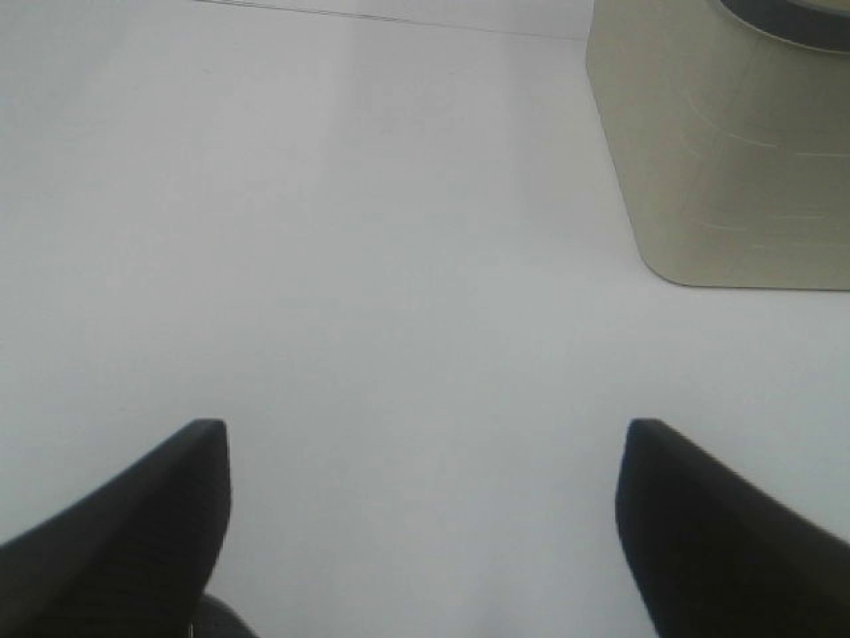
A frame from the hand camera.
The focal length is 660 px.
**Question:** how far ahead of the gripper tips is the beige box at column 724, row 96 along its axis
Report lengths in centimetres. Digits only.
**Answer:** 27.0

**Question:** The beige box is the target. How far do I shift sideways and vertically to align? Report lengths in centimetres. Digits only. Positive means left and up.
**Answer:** -16.7, 4.4

